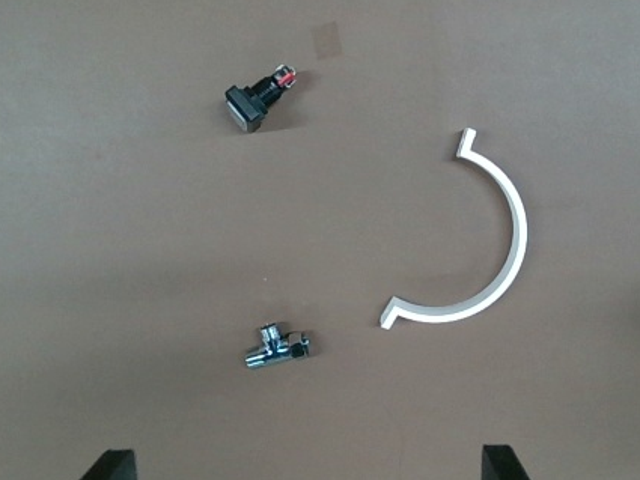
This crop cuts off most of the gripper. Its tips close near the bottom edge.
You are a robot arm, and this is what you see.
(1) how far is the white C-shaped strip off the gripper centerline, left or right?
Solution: Right by 5.6 centimetres
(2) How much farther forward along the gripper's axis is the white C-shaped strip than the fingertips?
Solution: 36.9 centimetres
